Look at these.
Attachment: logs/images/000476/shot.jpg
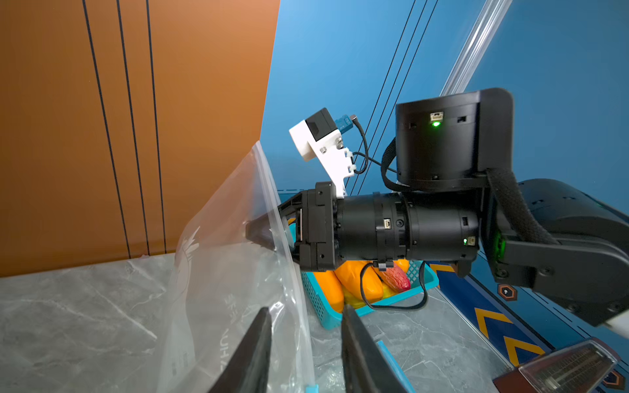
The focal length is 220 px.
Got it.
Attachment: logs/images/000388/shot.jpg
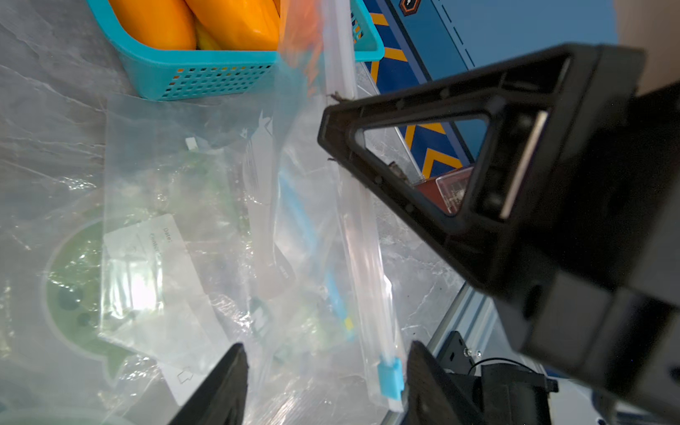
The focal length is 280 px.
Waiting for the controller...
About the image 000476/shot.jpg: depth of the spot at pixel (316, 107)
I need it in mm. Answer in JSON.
{"estimate_mm": 544}
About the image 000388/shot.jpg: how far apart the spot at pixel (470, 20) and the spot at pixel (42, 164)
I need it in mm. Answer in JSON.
{"estimate_mm": 623}
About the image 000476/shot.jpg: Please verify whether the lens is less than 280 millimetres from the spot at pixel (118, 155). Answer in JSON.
{"estimate": false}
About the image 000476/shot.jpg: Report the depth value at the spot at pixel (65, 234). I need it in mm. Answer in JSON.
{"estimate_mm": 440}
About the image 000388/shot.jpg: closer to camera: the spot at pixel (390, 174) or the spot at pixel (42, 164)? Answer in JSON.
{"estimate": "spot at pixel (390, 174)"}
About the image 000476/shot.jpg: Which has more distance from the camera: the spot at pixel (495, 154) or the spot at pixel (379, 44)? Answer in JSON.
{"estimate": "spot at pixel (379, 44)"}
